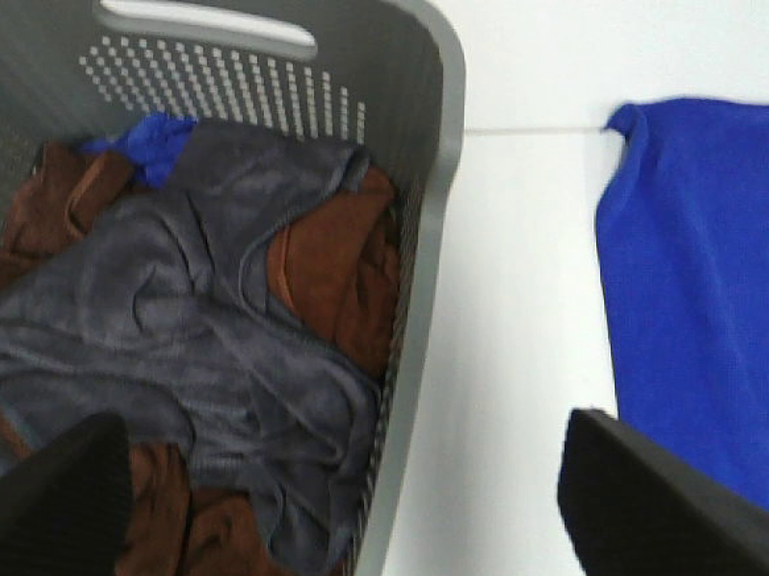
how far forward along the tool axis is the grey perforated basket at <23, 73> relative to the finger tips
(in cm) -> 28.7 centimeters
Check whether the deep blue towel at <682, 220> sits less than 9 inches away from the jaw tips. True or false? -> false
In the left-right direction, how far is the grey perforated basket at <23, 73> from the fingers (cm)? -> left 17.6 centimeters
